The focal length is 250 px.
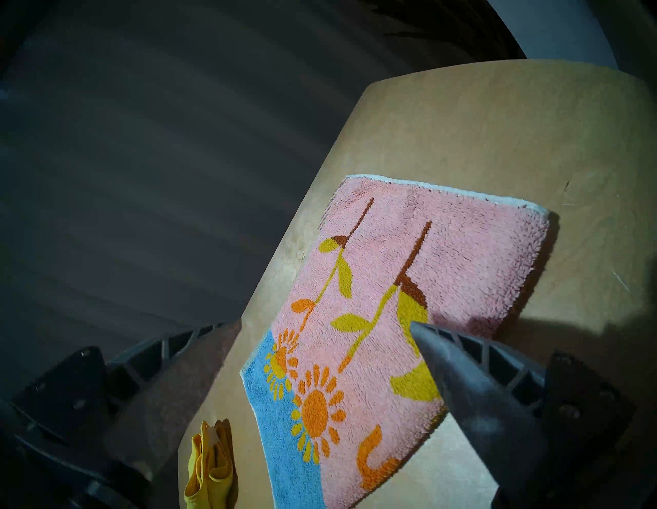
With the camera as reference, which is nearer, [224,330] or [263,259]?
[224,330]

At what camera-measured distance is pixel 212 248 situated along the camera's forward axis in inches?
39.76

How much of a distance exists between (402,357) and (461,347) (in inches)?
4.65

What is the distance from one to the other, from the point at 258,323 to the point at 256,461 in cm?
23.0

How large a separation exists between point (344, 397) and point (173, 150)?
0.94 meters

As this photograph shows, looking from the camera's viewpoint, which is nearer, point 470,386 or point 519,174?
point 470,386

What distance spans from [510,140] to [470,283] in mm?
123

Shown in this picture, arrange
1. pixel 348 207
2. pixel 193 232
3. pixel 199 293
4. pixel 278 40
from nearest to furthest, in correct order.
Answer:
pixel 348 207
pixel 278 40
pixel 193 232
pixel 199 293

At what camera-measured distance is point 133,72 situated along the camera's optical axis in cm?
65.2

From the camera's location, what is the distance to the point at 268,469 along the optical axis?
10.63 inches

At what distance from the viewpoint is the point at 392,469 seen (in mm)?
155

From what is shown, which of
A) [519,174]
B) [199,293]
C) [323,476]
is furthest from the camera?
[199,293]

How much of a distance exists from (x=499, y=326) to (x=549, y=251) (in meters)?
0.06

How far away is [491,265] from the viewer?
0.490 feet

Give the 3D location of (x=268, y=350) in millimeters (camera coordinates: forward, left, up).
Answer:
(371, 85, -149)

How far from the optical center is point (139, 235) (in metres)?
0.90

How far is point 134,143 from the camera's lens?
756 mm

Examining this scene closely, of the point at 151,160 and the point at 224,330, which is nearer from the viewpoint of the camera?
the point at 224,330

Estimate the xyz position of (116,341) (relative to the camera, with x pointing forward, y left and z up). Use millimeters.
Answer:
(1046, 1004, -427)

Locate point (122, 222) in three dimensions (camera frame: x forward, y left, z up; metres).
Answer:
(0.855, 0.767, 0.113)

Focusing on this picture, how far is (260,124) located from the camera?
86.0 cm

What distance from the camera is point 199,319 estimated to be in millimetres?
1140

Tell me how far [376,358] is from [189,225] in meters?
0.95
